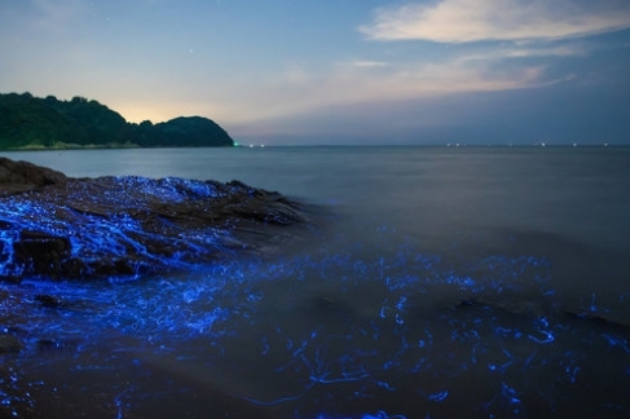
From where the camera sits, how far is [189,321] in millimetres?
6061

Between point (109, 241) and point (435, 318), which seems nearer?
point (435, 318)

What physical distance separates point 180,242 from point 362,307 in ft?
16.2

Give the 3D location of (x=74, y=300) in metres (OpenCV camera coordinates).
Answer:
(-3.98, 1.51, 6.36)

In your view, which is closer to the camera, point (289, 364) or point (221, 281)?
point (289, 364)

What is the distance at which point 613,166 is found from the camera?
2239 inches

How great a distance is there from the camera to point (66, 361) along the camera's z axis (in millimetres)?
4479

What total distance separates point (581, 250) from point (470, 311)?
6894mm

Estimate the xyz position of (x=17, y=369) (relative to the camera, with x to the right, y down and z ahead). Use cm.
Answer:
(-325, 175, 418)

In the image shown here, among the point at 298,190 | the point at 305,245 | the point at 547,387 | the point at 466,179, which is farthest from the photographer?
the point at 466,179

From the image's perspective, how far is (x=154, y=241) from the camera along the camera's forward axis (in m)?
9.25

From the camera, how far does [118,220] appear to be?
9.98 m

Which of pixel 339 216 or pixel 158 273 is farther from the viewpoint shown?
pixel 339 216

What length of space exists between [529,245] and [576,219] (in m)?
6.52

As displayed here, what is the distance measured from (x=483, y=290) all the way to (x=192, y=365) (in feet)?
19.3

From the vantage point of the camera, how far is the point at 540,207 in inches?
806

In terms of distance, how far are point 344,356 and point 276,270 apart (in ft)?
12.8

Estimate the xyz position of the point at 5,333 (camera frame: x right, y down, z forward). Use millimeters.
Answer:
(-3989, 1596, 4931)

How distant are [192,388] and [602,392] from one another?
4.67 m

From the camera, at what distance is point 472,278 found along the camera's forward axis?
28.8 ft

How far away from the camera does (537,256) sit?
1079 centimetres

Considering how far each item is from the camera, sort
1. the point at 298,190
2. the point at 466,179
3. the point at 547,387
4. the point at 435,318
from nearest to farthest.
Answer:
the point at 547,387, the point at 435,318, the point at 298,190, the point at 466,179

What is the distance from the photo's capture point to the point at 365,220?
1640cm
